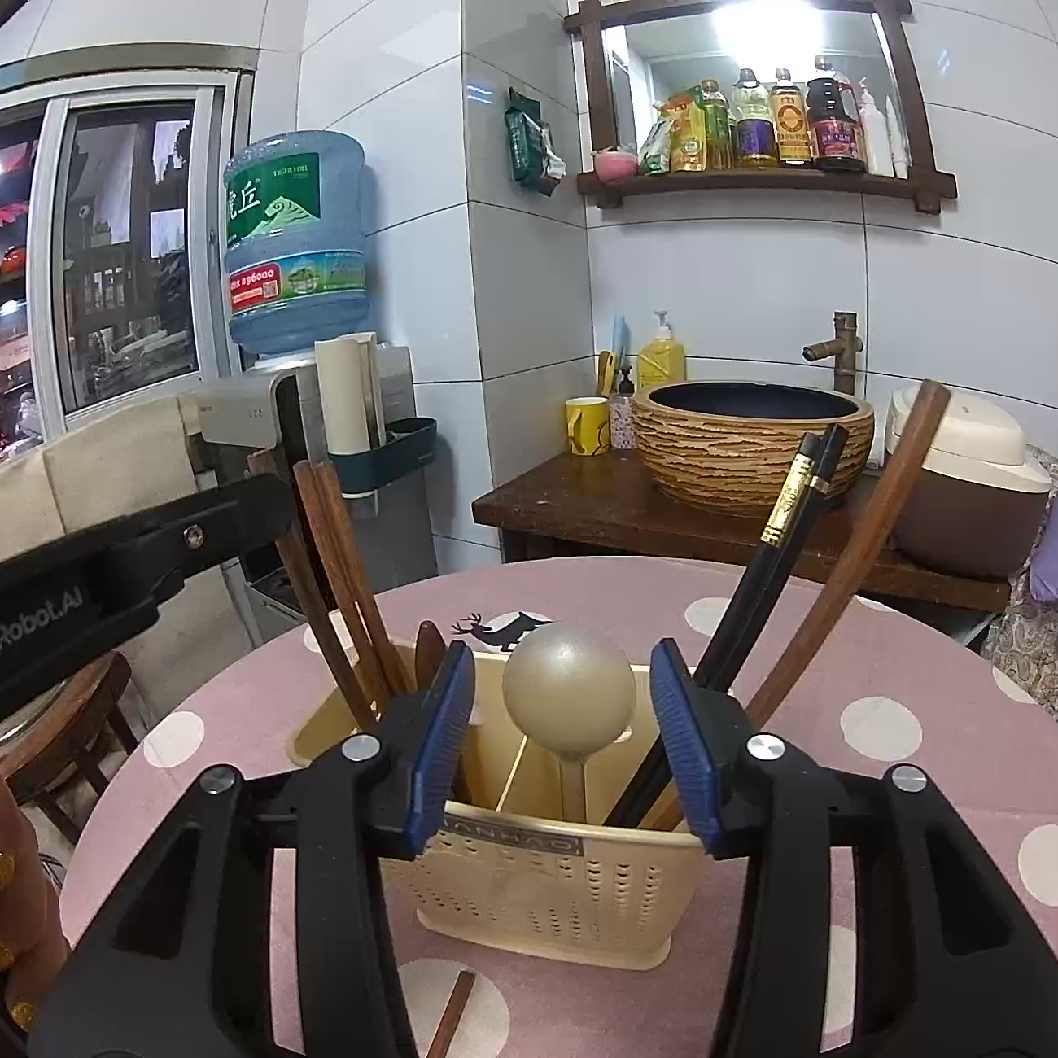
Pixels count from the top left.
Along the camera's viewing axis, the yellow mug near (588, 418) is 946 mm out.
